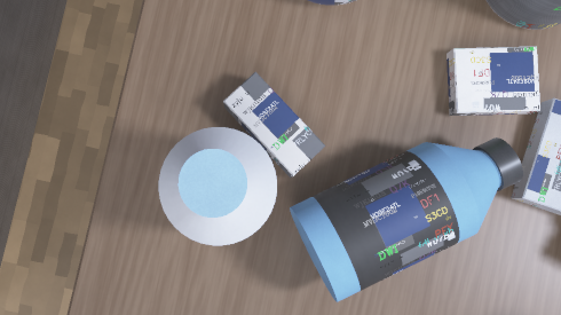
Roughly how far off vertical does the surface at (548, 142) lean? 89°.
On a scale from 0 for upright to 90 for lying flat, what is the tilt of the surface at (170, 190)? 35°.
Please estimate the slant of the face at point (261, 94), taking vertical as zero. 90°.
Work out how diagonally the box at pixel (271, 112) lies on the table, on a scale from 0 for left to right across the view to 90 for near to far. 47°.
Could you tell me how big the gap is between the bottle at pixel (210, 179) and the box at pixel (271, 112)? 0.007 m.
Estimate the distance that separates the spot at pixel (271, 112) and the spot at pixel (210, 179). 0.114 m.
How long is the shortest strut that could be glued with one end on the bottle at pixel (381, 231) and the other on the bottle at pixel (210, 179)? 0.012 m.
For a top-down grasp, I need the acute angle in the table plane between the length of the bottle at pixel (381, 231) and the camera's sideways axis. 26°.
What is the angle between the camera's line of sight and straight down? 6°.
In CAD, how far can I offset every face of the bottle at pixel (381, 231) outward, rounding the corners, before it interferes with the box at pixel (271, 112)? 0.017 m.
